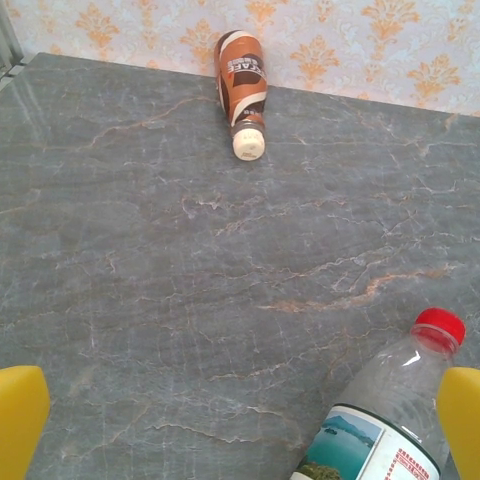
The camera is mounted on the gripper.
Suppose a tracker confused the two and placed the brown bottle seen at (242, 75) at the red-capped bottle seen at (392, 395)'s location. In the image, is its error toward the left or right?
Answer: right
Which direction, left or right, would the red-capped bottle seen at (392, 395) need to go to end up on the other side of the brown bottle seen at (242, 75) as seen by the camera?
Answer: left
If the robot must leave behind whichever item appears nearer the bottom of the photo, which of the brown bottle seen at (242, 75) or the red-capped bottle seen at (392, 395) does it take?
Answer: the brown bottle
